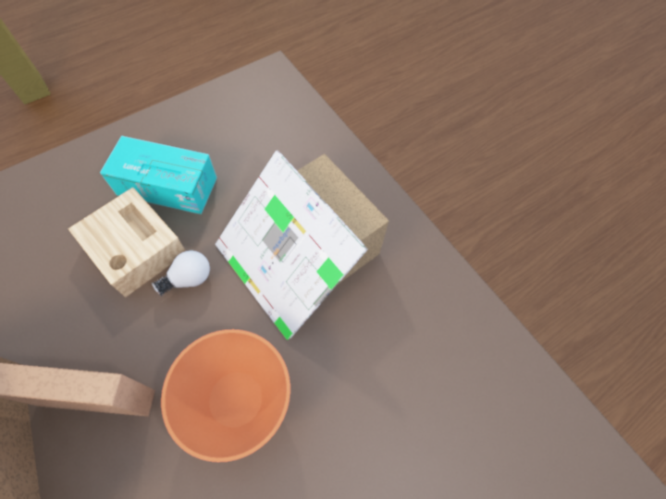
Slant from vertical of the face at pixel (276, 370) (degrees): 25 deg
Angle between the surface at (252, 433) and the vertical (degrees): 35 deg
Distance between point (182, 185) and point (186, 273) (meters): 0.096 meters
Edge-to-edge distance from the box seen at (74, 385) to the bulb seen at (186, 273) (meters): 0.085 meters
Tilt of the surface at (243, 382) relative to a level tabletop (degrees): 0 deg
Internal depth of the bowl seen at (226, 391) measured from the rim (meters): 0.045 meters
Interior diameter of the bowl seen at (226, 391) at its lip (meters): 0.098 meters
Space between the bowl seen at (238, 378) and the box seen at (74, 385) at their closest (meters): 0.025 meters
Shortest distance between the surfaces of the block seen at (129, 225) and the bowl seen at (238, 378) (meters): 0.106 meters
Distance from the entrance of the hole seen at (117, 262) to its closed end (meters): 0.014 meters
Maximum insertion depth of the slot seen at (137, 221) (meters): 0.014 meters
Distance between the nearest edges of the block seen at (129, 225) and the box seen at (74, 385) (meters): 0.086 meters
